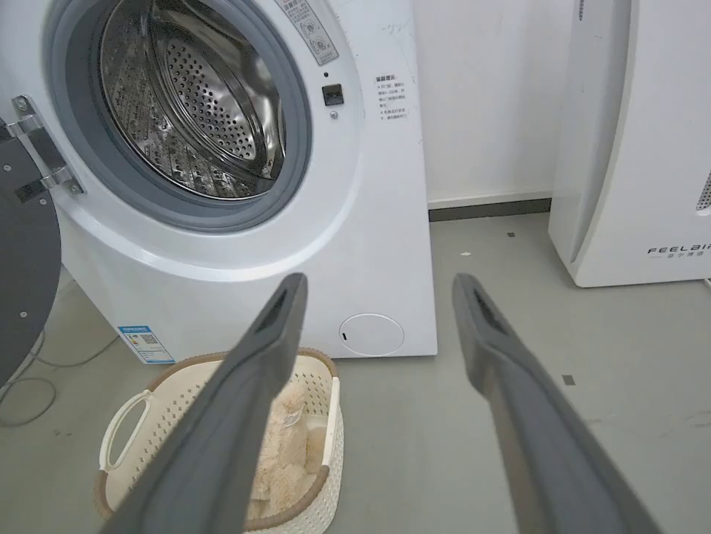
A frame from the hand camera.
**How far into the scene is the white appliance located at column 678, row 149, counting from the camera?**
524 millimetres

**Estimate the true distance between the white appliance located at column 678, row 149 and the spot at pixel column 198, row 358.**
818 millimetres

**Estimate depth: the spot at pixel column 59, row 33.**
420 millimetres

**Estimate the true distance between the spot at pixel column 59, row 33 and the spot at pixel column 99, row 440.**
667 millimetres

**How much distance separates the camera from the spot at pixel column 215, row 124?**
838 millimetres

